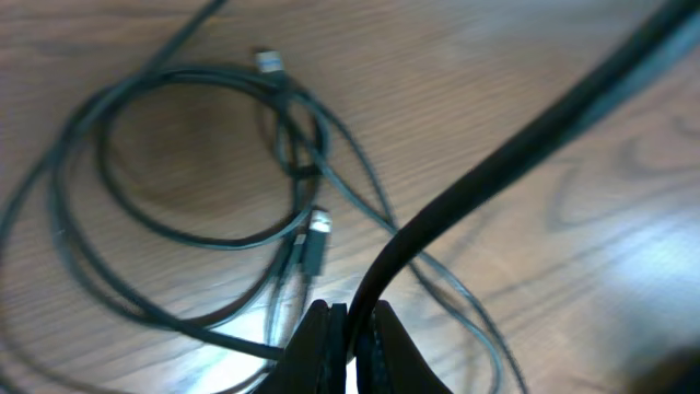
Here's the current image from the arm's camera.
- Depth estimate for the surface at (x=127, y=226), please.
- The surface at (x=127, y=226) sits 19.8 cm from the camera.
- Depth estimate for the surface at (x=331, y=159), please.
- The surface at (x=331, y=159) sits 23.3 cm from the camera.
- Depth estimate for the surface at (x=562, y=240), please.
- The surface at (x=562, y=240) sits 27.9 cm from the camera.
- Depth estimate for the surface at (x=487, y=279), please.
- The surface at (x=487, y=279) sits 25.9 cm from the camera.
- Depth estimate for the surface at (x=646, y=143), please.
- The surface at (x=646, y=143) sits 31.2 cm from the camera.
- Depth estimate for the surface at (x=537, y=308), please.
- The surface at (x=537, y=308) sits 26.9 cm from the camera.
